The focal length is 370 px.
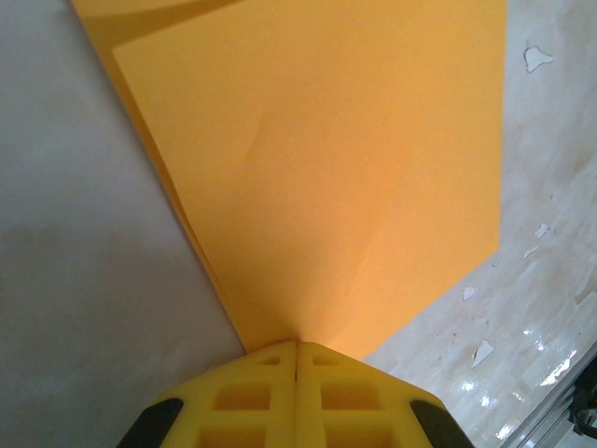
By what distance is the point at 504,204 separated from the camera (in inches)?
4.96

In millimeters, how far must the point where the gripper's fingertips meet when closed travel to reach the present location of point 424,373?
66

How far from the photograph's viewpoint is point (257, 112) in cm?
6.7

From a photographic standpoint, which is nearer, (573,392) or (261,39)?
(261,39)

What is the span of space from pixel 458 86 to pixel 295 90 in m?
0.050

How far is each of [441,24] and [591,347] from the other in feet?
0.903

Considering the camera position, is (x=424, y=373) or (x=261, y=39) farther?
(x=424, y=373)

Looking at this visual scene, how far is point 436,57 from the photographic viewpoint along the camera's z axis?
8.6 centimetres

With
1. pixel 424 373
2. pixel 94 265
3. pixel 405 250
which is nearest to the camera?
pixel 94 265

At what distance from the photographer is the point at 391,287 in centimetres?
10.6

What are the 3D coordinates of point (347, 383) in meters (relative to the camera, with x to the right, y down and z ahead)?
(0.011, 0.030, 0.072)

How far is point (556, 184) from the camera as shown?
0.142 m

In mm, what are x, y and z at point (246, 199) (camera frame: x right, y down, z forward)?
(-9, -5, 72)

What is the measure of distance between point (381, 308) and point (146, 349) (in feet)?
0.213

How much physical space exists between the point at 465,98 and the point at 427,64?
19mm

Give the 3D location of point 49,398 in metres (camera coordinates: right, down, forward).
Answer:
(-0.043, 0.030, 0.064)

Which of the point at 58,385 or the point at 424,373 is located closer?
the point at 58,385

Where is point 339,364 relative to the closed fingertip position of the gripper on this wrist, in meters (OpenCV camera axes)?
(0.009, -0.005, -0.016)

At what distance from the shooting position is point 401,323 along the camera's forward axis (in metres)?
0.115

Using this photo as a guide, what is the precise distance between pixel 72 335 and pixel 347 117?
6.7 cm

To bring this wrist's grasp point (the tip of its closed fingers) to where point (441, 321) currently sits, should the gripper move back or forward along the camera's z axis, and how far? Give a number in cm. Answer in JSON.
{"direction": "forward", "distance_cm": 3.5}

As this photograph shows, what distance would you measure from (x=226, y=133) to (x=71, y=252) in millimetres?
32

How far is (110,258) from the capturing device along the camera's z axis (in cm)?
6.2

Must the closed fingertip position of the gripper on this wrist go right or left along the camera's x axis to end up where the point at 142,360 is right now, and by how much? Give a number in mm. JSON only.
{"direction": "left", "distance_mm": 30}

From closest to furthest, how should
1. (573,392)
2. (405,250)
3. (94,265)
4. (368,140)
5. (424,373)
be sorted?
(94,265)
(368,140)
(405,250)
(424,373)
(573,392)

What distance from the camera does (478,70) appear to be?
9.6cm

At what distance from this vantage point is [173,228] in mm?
66
